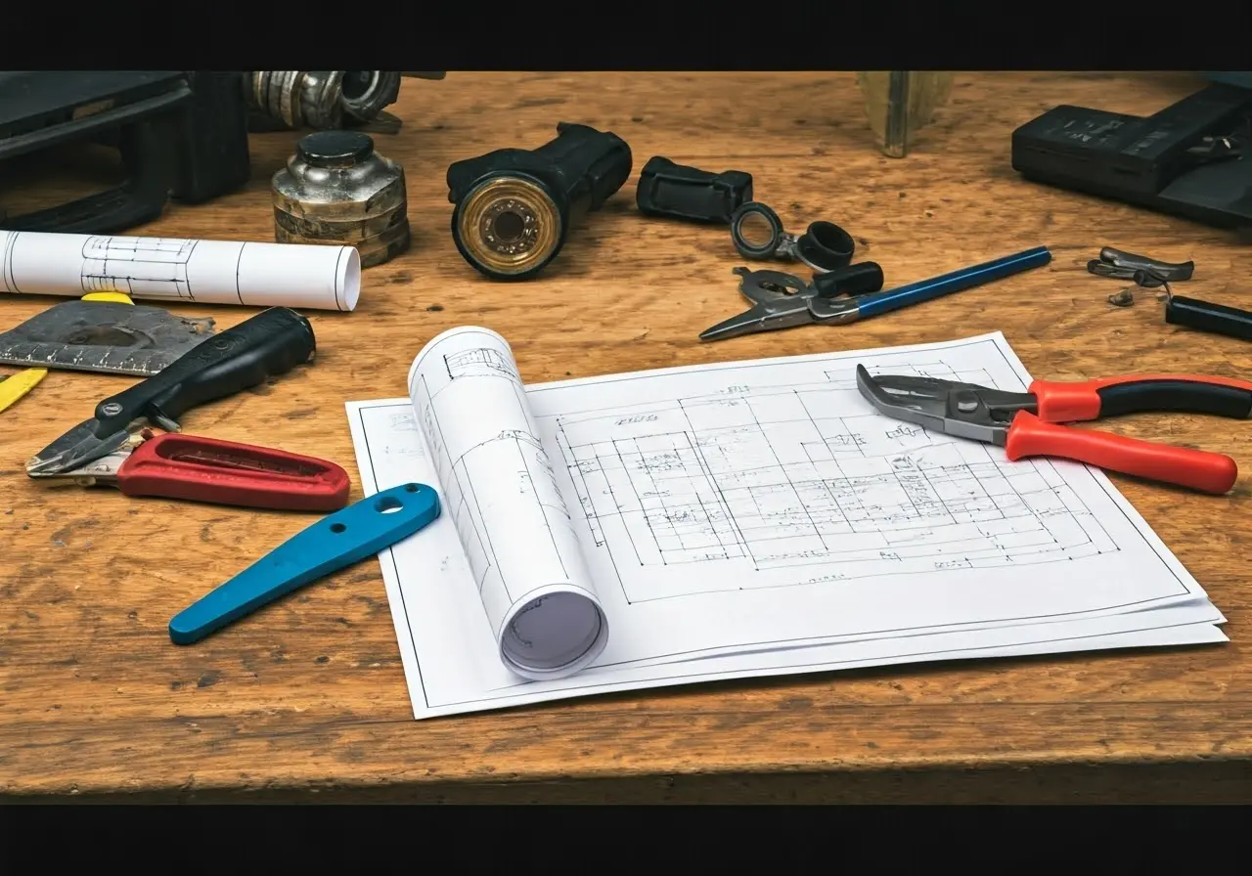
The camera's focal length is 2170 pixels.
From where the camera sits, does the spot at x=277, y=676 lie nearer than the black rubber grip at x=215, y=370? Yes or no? yes
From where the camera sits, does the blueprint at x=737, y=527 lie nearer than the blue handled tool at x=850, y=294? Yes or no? yes
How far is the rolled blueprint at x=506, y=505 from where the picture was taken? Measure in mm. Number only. 1008
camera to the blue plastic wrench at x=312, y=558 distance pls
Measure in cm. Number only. 103.6
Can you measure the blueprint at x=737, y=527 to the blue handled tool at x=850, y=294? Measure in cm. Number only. 29.0
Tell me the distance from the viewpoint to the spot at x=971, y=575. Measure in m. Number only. 1.028
